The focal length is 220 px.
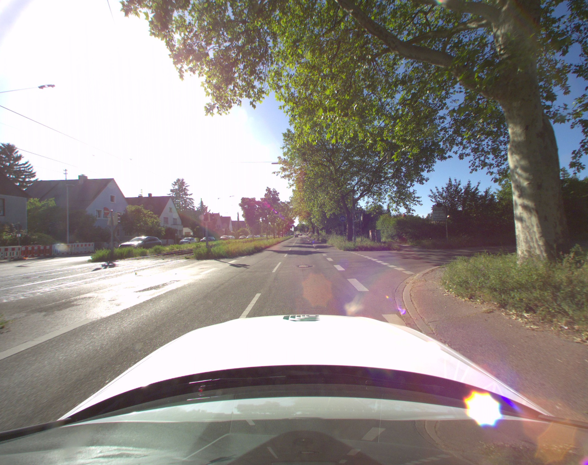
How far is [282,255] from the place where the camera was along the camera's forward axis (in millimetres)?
15266

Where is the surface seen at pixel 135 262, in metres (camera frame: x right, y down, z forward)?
(-9.55, 1.78, 12.91)

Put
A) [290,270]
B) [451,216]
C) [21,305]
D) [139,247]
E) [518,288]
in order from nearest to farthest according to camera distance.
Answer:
[518,288] < [21,305] < [290,270] < [451,216] < [139,247]

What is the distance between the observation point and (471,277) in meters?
4.40

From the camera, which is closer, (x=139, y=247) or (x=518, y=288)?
(x=518, y=288)

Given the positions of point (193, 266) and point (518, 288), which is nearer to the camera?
point (518, 288)

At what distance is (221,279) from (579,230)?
28.9m

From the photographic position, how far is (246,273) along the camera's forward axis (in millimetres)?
8198

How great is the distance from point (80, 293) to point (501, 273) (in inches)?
380

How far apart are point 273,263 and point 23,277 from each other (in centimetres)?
987

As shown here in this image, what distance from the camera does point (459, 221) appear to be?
58.0 ft

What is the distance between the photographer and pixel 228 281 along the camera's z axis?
6.92 metres

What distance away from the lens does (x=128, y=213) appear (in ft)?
112

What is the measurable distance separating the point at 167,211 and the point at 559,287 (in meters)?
58.4

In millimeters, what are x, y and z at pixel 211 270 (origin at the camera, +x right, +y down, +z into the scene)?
(-3667, 1629, 9297)

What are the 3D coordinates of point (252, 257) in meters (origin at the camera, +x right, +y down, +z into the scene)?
(-3.02, 1.70, 14.56)

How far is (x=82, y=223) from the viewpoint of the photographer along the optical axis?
2732cm

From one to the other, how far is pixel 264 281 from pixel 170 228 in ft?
142

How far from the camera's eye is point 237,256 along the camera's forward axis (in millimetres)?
15116

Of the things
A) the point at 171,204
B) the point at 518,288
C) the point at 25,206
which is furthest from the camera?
the point at 171,204

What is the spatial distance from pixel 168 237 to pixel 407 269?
44554 mm

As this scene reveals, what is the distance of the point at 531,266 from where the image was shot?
3637 mm

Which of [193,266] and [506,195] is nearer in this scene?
[193,266]
